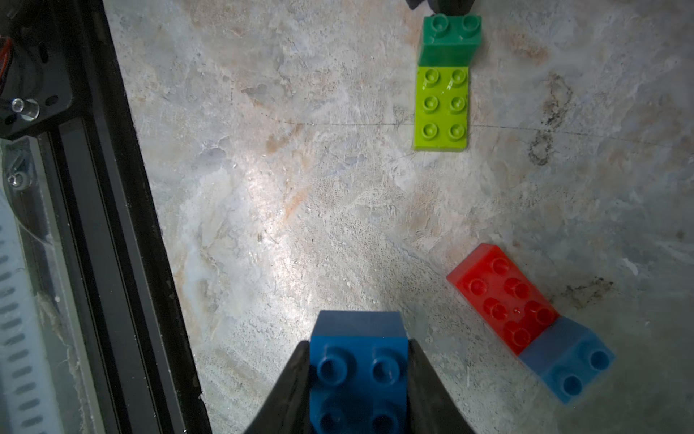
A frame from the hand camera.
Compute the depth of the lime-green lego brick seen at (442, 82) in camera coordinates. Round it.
about 16cm
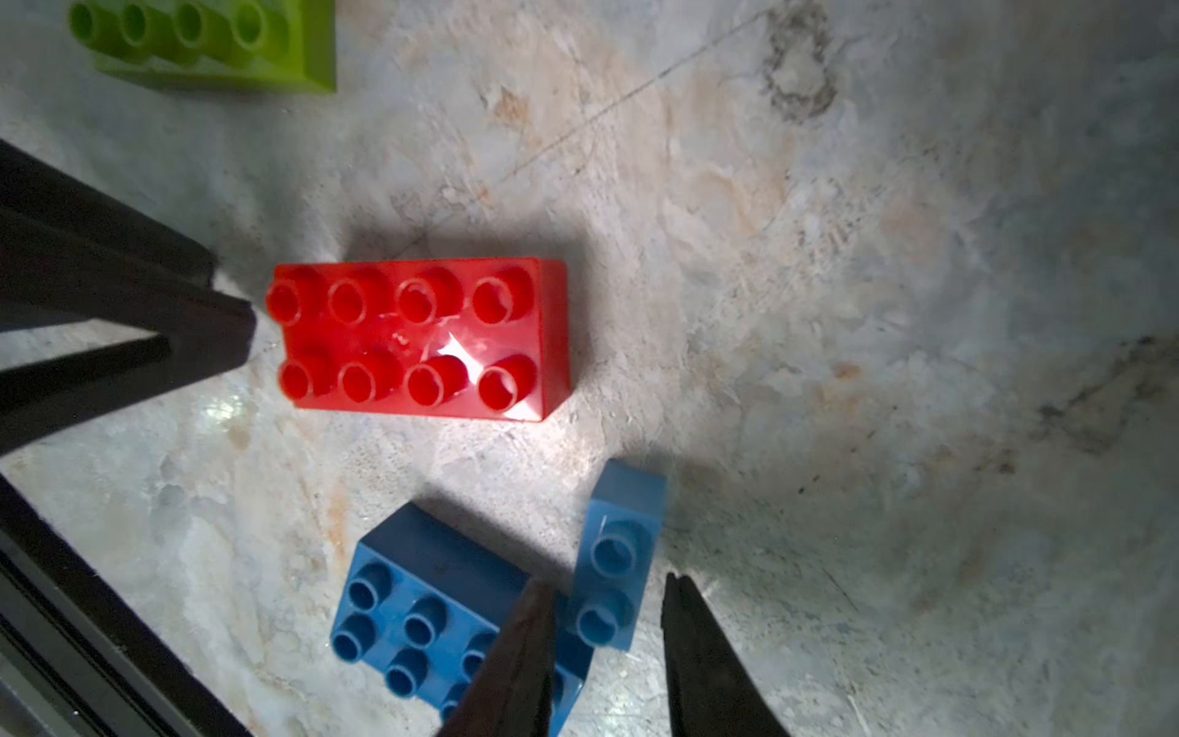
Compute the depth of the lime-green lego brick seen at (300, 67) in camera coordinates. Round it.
about 9cm
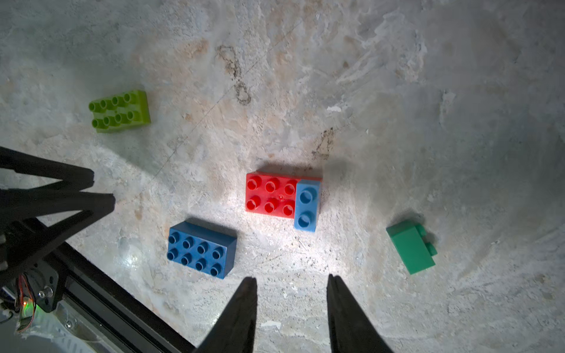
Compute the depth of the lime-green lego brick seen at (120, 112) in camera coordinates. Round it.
about 20cm
